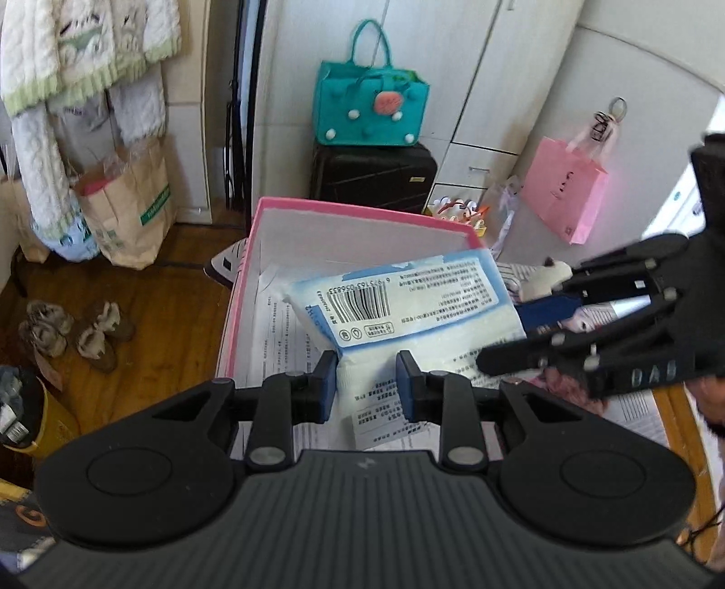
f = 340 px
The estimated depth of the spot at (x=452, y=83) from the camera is 945 mm.
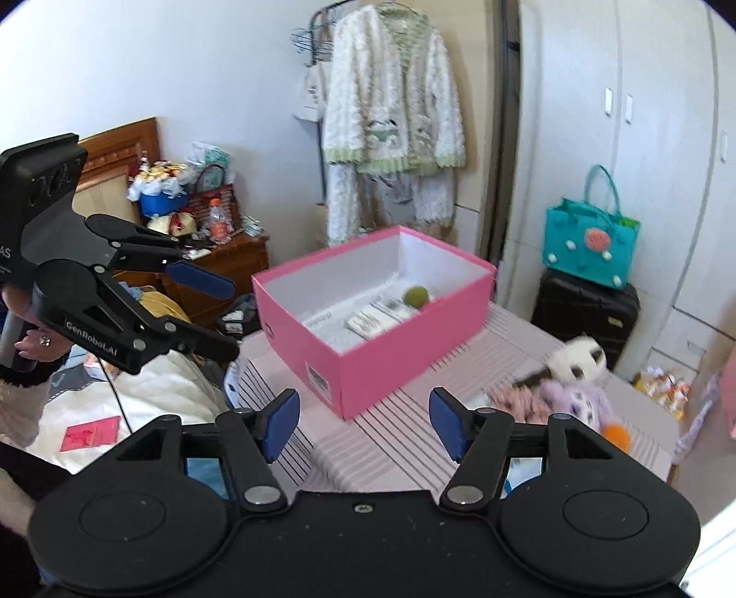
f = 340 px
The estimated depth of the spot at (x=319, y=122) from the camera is 1462 mm.
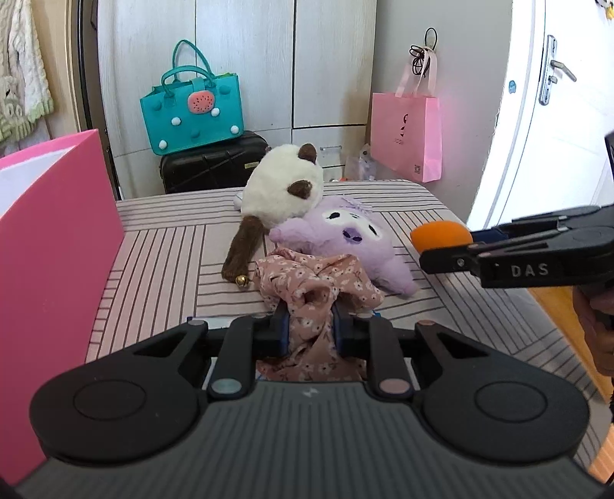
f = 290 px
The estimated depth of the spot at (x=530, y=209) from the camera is 766 mm.
